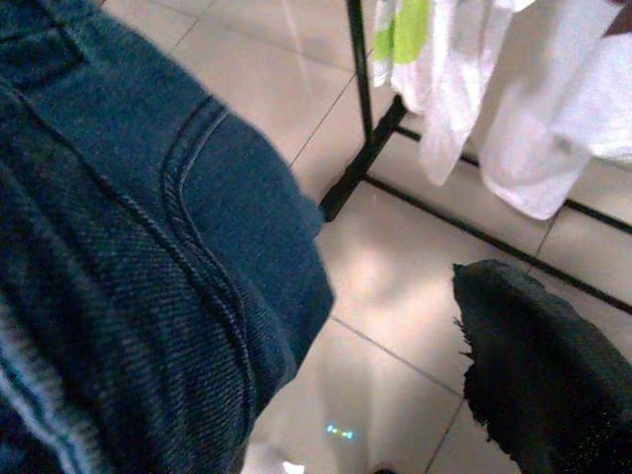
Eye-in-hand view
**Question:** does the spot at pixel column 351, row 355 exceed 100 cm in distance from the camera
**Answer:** no

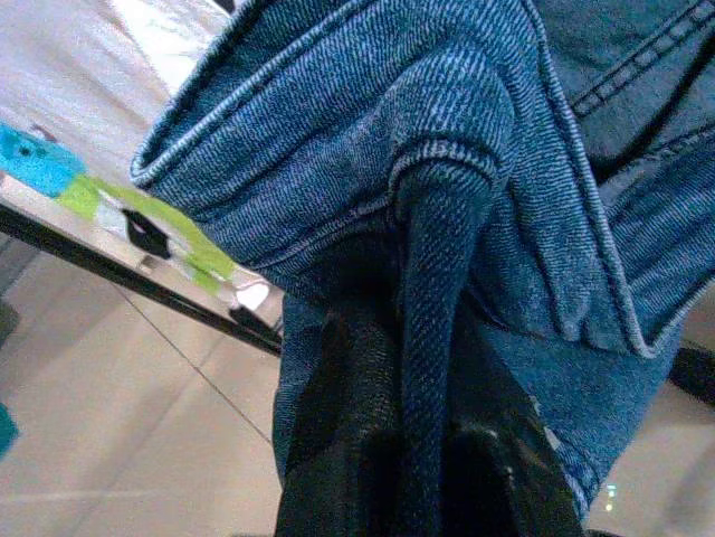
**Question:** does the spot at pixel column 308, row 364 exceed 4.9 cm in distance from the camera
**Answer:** yes

